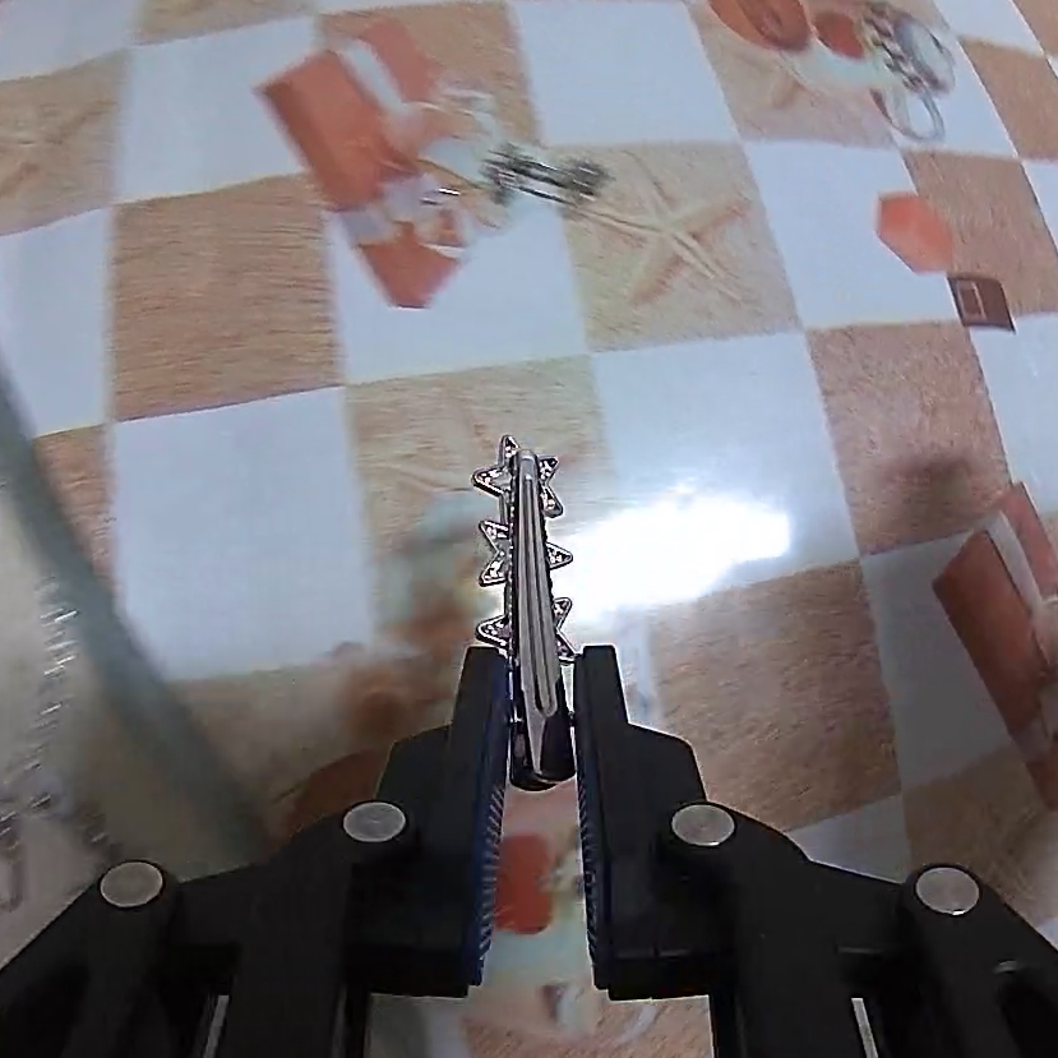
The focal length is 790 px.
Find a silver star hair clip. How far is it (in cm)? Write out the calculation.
Location: (523, 631)
Endpoints: (517, 444), (531, 789)
Size in pixels = √((531 - 517)² + (789 - 444)²) = 345 px
Actual size ≈ 6.1 cm
Distance from the camera = focal length · actual size / size in pixels = 790 · 6.1 / 345 = 14.0 cm
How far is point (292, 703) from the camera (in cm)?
17.4
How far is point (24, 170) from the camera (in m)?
0.195
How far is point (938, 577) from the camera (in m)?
0.207
